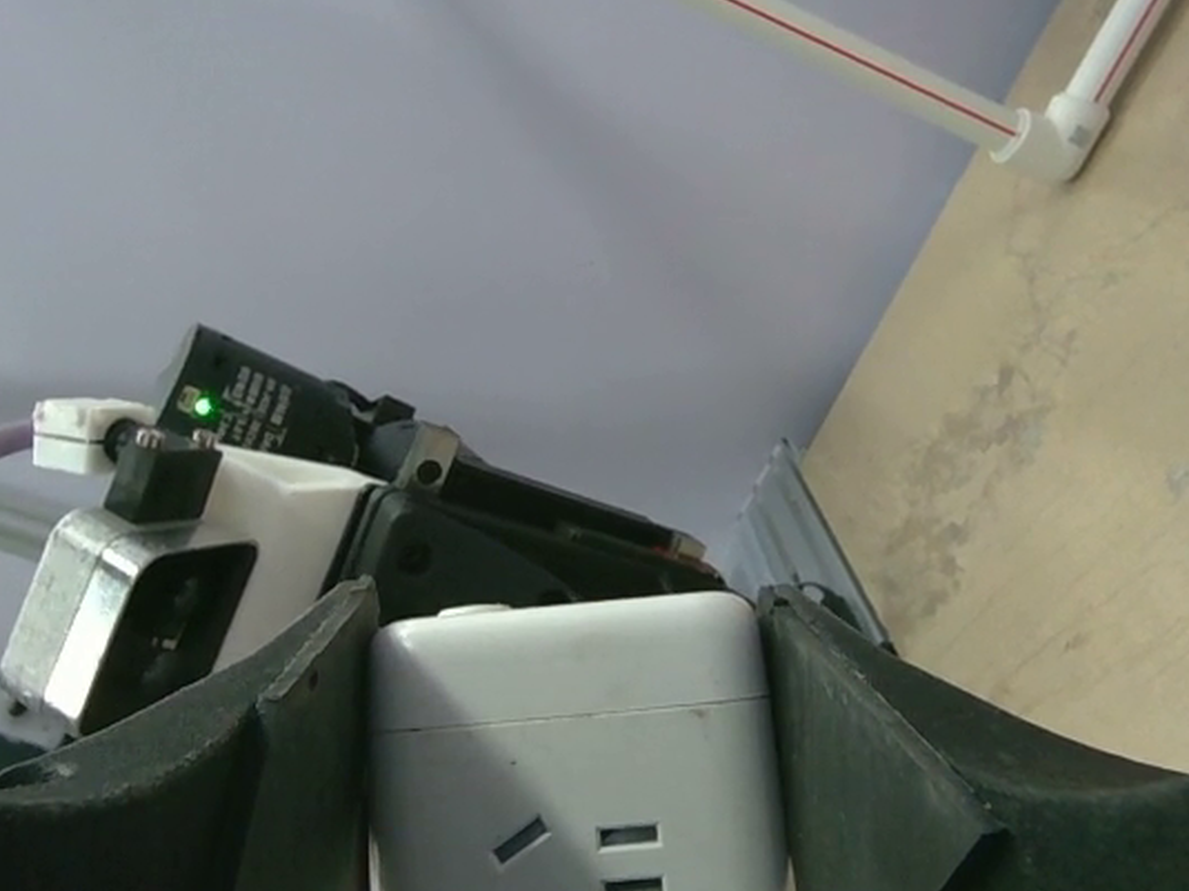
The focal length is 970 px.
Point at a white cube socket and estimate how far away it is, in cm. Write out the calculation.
Position in the image: (567, 718)
Endpoints: (372, 756), (774, 756)
Size in the image = 774 - 372 = 402 px
Real size ≈ 4.8 cm
Depth = focal length · real size / size in the image = 970 · 4.8 / 402 = 11.6 cm
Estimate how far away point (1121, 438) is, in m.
0.459
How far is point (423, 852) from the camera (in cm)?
11.4
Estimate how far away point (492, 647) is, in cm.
11.7
